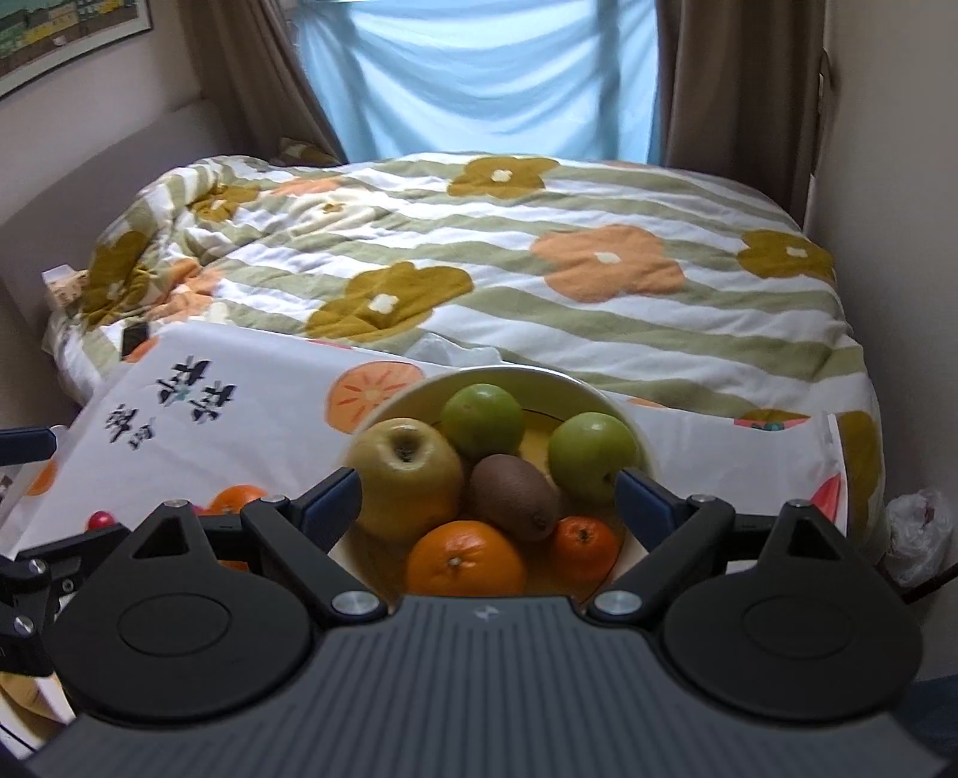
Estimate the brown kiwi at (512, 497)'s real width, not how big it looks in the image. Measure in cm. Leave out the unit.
6
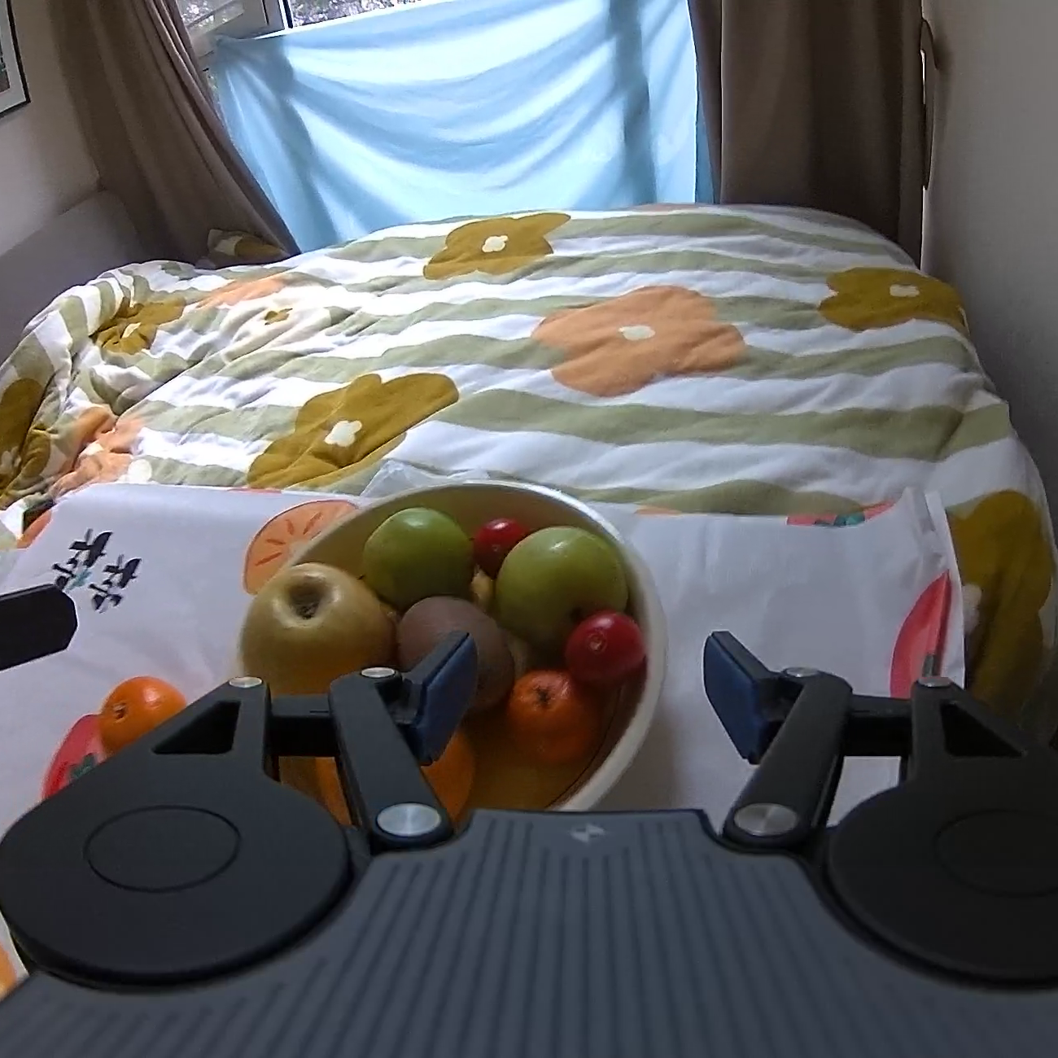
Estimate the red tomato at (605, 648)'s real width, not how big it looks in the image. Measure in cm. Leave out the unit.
3
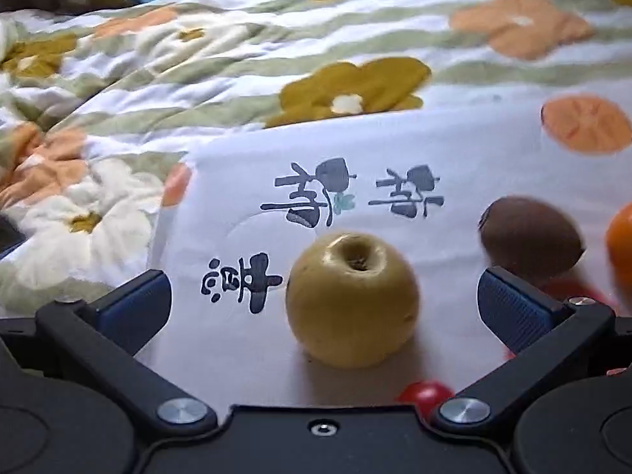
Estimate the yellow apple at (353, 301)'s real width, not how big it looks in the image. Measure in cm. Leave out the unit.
7
